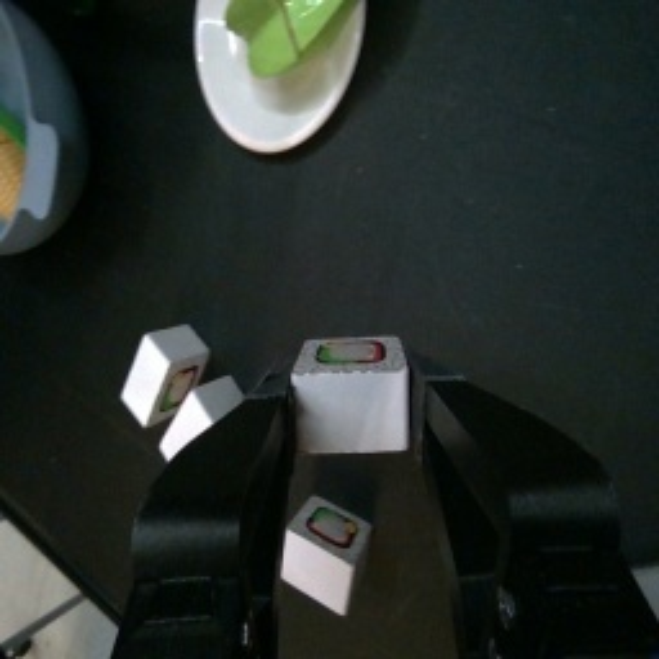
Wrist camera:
Between pixel column 50, row 402 and pixel column 127, row 637, the nearer to the camera turns out to be pixel column 127, row 637.
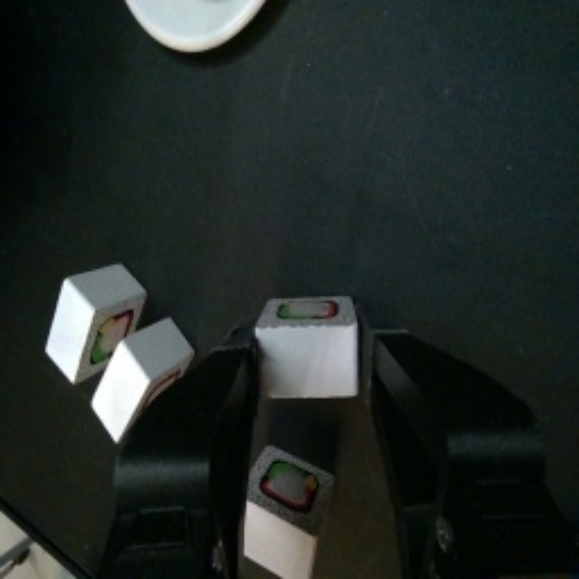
Between pixel column 35, row 322 and pixel column 231, row 308, the nearer to the camera turns out to be pixel column 231, row 308.
